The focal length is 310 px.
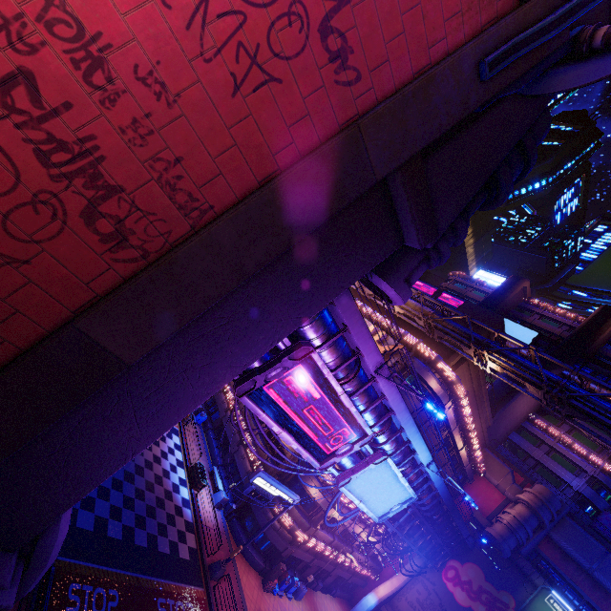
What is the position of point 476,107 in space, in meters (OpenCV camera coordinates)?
(3.93, -4.54, 7.00)

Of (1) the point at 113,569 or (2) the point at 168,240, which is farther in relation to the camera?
(1) the point at 113,569

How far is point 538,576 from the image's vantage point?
1187 inches

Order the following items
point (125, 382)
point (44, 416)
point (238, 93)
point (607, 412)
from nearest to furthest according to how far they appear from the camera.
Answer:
point (238, 93)
point (44, 416)
point (125, 382)
point (607, 412)

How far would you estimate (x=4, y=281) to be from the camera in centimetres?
468

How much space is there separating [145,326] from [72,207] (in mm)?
2208

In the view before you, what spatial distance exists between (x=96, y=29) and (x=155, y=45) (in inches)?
27.5

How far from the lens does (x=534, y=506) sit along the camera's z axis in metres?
31.5

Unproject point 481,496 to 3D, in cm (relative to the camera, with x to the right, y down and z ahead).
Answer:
(2205, 2397, 3825)

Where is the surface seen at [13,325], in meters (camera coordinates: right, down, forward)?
(-4.74, 0.32, 4.96)

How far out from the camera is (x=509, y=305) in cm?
6175

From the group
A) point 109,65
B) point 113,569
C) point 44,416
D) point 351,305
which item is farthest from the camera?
point 113,569

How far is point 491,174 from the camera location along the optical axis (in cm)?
1020

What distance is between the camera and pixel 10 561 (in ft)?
24.6

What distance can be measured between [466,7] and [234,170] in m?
5.92

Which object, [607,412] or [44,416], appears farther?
[607,412]

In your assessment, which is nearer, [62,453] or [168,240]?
[168,240]

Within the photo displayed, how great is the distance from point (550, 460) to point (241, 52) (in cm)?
5907

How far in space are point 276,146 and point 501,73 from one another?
5647 mm

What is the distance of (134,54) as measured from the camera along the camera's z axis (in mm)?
4328

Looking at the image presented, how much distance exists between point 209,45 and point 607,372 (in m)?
60.7

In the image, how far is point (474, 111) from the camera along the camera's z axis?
23.9 ft

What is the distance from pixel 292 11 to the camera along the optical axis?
4965mm
